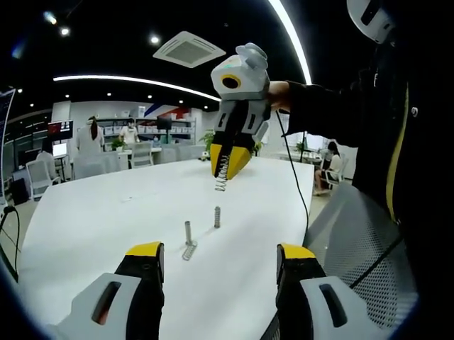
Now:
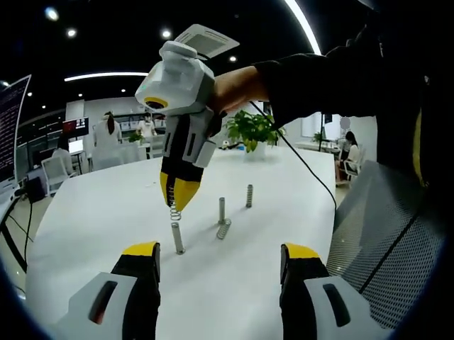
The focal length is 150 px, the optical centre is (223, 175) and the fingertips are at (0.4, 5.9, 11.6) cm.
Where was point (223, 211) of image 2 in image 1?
[190, 233]
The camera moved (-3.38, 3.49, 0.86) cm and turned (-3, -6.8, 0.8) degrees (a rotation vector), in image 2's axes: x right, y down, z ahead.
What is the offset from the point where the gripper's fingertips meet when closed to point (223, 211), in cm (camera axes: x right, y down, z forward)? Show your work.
Same point in image 1: (190, 233)
Lens distortion: too large to triangulate
Depth by eye ~ 30.0 cm
Right of the camera = (x - centre x) * depth / focal length = (223 - 223) * 30.0 / 150 = 0.0 cm
Down from the camera = (y - centre y) * depth / focal length = (211 - 175) * 30.0 / 150 = 7.2 cm
Offset = (right, down, depth) - fingertips = (0.0, 7.2, 30.0) - (0.4, 5.9, 11.6) = (-0.4, 1.3, 18.4) cm
If I closed now, would that point be between the fingertips? no
